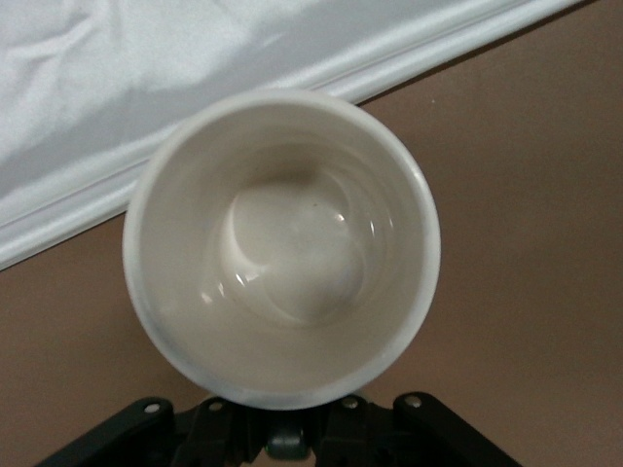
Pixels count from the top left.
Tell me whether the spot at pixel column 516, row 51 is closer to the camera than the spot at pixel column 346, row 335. No.
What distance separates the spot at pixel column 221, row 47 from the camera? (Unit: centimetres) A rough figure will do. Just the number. 23
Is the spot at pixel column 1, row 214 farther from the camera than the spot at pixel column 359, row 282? Yes.
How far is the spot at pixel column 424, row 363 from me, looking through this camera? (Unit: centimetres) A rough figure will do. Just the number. 25
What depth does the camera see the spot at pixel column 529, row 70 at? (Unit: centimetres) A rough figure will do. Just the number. 22
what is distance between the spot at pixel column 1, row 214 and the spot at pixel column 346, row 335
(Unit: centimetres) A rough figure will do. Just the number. 25
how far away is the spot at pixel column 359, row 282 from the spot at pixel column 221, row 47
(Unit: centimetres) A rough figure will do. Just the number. 17
